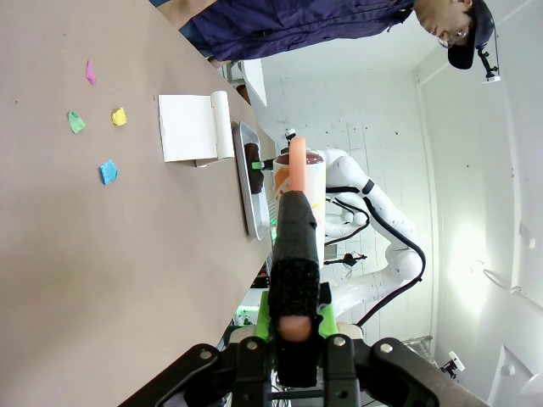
1. From where this photo was taken, how far away is the surface at (307, 90)? (in feet) Number only.
12.8
2. how far away is the surface at (462, 359) from the camera in this shot
(in feet) Number only.
9.3
3. distance from camera to the surface at (63, 365)? (in feet) Number only.
0.6
4. Which is farther from the spot the photo was taken from, the surface at (442, 215) or the surface at (176, 381)?
surface at (442, 215)
5. So is the surface at (282, 61) further from the camera than 16 ft, would you say? (Y/N)
N
6. Quick check: how far is the surface at (462, 359) from the surface at (63, 365)? (in feet) Number only.
13.0
7. distance from camera to the surface at (412, 206)? (in feet) Number only.
12.3
